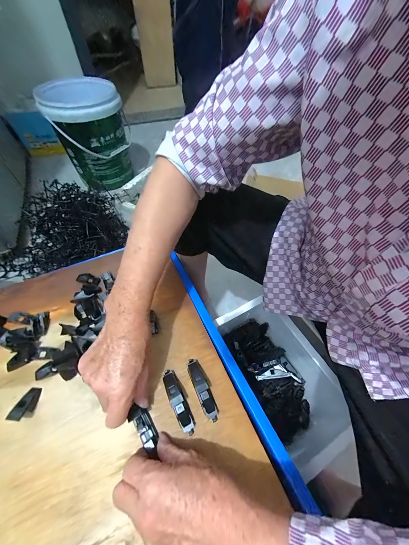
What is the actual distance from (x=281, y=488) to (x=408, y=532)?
0.396ft

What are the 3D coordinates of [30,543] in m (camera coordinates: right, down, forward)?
(-0.182, 0.284, 0.215)

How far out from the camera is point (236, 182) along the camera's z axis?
0.970ft

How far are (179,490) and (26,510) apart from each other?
19.1 centimetres

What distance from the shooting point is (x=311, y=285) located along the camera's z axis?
1.090 feet

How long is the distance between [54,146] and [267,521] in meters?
1.556

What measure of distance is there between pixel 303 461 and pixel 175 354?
0.954 feet

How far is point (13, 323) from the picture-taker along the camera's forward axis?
0.338 metres

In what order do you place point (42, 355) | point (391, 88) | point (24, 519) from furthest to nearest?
1. point (42, 355)
2. point (24, 519)
3. point (391, 88)

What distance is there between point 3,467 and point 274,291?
1.462 feet

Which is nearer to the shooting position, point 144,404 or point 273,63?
point 273,63

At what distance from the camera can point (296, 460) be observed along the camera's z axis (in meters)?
0.365

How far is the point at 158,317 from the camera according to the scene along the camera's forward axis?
0.356m

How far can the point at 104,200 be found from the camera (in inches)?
30.40

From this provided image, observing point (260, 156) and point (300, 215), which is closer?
point (260, 156)

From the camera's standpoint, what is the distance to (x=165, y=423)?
0.277 meters

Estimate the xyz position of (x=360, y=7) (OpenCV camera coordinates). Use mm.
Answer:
(98, -167, 129)

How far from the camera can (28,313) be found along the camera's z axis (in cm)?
34.9

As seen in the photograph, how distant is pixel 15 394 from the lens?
28.6 cm

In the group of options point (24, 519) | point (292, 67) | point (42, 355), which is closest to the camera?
point (292, 67)

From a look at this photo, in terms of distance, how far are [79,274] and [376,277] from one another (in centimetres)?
44.2

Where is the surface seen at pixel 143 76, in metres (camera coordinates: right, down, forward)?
(-0.488, -1.570, 1.646)

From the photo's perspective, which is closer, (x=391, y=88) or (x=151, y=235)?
(x=391, y=88)
